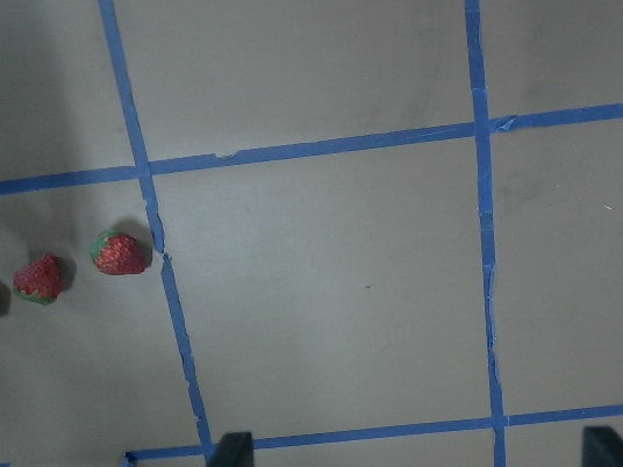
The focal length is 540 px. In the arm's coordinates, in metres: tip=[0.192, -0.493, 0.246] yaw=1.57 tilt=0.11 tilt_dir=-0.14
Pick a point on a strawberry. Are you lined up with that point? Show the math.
Strawberry: pixel (37, 284)
Spot straight below the gripper: (397, 254)
Gap right in the picture ≈ -0.257 m
Gap up in the picture ≈ -0.008 m
Picture right, in the arm's axes = (cos(yaw), sin(yaw)) = (cos(1.57), sin(1.57)) = (0.001, 1.000)
Picture up, in the arm's axes = (-sin(yaw), cos(yaw)) = (-1.000, 0.001)
Move = gap right · picture right + gap up · picture up = -0.257 · (0.001, 1.000) + (-0.008) · (-1.000, 0.001) = (0.008, -0.257) m
Goal = tip + move = (0.192, -0.493) + (0.008, -0.257) = (0.200, -0.750) m
Length of the move = √(0.008² + (-0.257)²) = 0.257 m
Lined up (within 0.02 m)? 0.257 ≥ 0.02, so no
